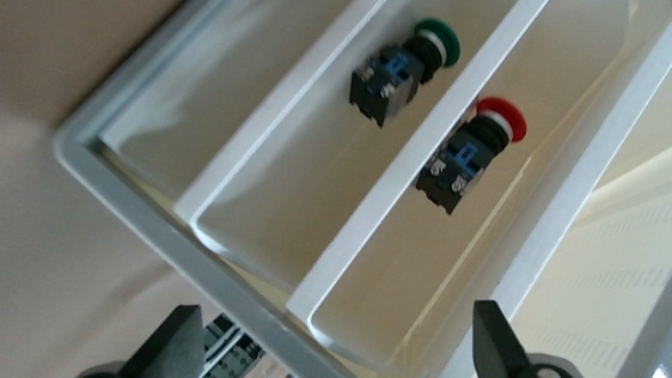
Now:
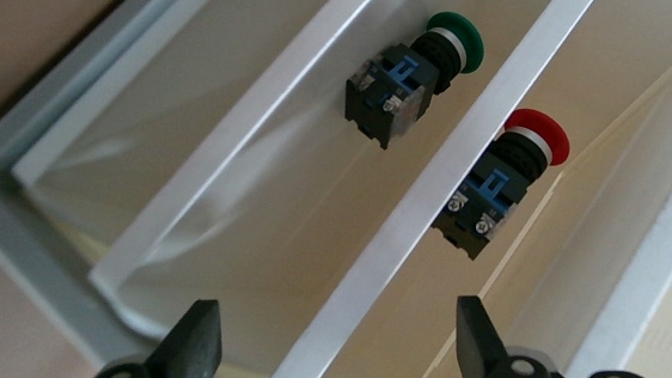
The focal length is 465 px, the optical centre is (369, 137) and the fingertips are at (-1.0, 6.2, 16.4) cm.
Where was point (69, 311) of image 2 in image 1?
[159, 236]
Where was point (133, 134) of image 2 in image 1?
[190, 111]
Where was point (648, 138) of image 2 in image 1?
[584, 119]
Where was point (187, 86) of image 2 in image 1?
[229, 75]
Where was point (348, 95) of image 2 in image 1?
[353, 84]
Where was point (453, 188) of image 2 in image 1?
[430, 153]
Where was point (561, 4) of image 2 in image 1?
[515, 15]
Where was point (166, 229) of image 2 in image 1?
[228, 177]
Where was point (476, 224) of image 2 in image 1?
[452, 184]
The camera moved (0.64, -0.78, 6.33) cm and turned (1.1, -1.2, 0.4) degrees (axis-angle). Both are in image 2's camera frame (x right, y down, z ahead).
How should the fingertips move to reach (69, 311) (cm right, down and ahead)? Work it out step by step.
Same point in image 1: (159, 236)
Lens distortion: small
Corrected for the turn = (159, 236) rotated by (-1.1, 1.2, -0.4) degrees = (170, 246)
Parallax in x = 170 - 69 = 101 px
Pixels from centre = 170 - 369 = -199 px
Depth = (focal length * move right - pixels from centre * move ahead) / parallax = (465 * 0.64 - (-199) * 6.33) / 101 = (297.6 - (-1259.67)) / 101 = 1557.27 / 101 = 15.4 cm
Right of the camera ≈ -10.1 cm
Down from the camera ≈ 5.8 cm
Offset = (right, down, depth) - fingertips = (-10.1, 5.8, 15.4) - (-1.0, 6.2, 16.4) = (-9.1, -0.4, -1.0) cm
Is that point where the fingertips would close? no
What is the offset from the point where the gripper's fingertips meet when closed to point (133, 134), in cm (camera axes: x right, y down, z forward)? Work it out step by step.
Same point in image 1: (190, 111)
Lens distortion: small
Corrected for the turn = (190, 111) rotated by (-1.1, 1.2, -0.4) degrees = (201, 121)
Parallax in x = 201 - 133 = 68 px
Pixels from centre = 201 - 369 = -168 px
Depth = (focal length * move right - pixels from centre * move ahead) / parallax = (465 * 0.64 - (-168) * 6.33) / 68 = (297.6 - (-1063.44)) / 68 = 1361.04 / 68 = 20.0 cm
Right of the camera ≈ -10.3 cm
Down from the camera ≈ -0.1 cm
Offset = (right, down, depth) - fingertips = (-10.3, -0.1, 20.0) - (-1.0, 6.2, 16.4) = (-9.3, -6.3, 3.6) cm
Is that point where the fingertips would close? no
